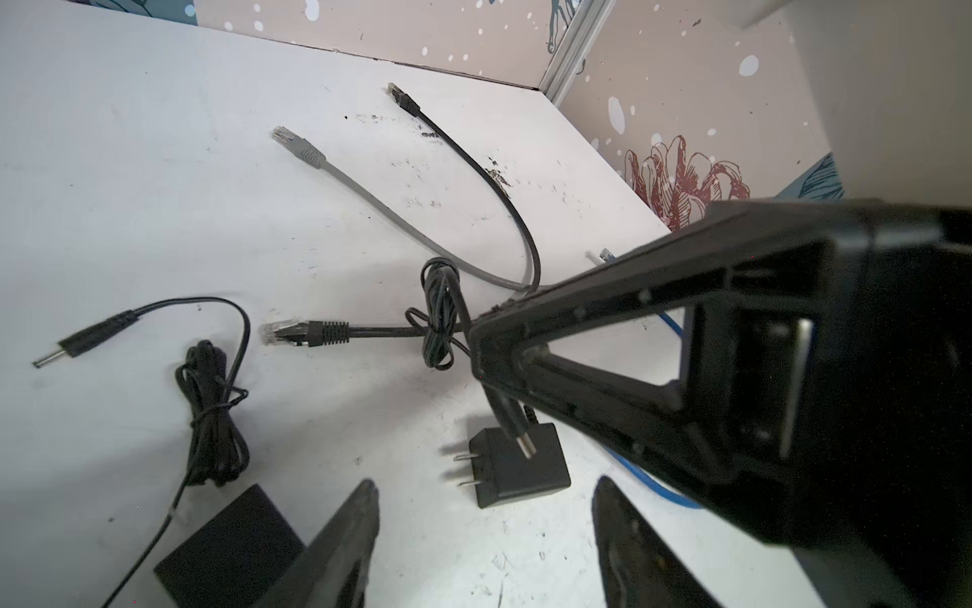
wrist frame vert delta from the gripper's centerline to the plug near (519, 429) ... up: 5 millimeters
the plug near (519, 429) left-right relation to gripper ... right
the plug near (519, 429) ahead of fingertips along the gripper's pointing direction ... 16 millimeters
